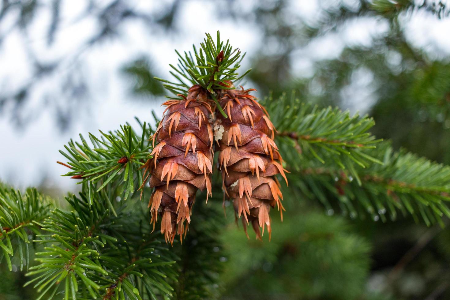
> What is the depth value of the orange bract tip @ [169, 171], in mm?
It's roughly 169 millimeters from the lens.
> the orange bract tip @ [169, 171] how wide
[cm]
Looks like 0.7 centimeters.
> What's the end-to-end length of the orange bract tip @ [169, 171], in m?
close to 0.012 meters
